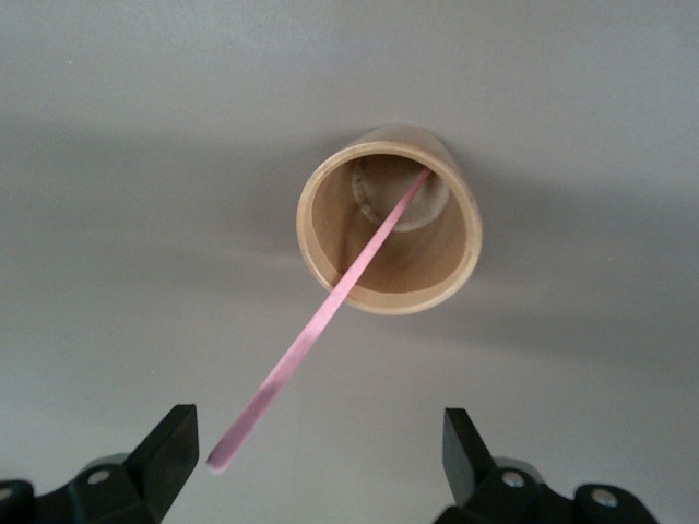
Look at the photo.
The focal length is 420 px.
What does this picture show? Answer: A pink stick leans in a round, tan, wood-like cup on a plain grey surface, with two black gripper fingers at the bottom edge.
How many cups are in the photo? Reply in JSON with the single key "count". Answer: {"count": 1}
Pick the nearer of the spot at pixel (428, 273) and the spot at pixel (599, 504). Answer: The spot at pixel (599, 504).
